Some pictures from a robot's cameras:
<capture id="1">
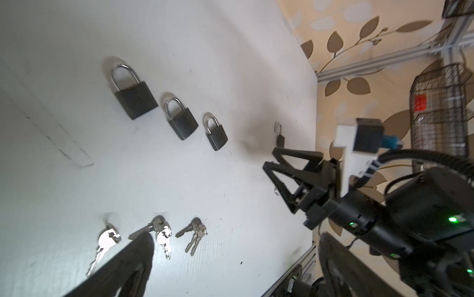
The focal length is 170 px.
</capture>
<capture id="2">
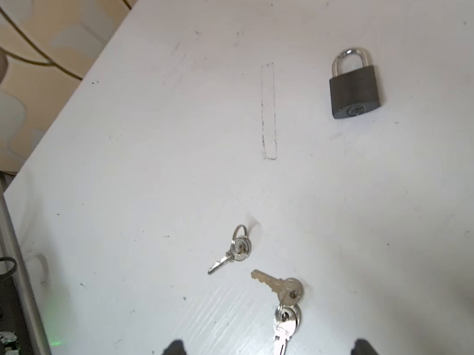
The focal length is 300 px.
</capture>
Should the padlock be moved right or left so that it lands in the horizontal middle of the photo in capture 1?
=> right
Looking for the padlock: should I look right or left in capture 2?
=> right
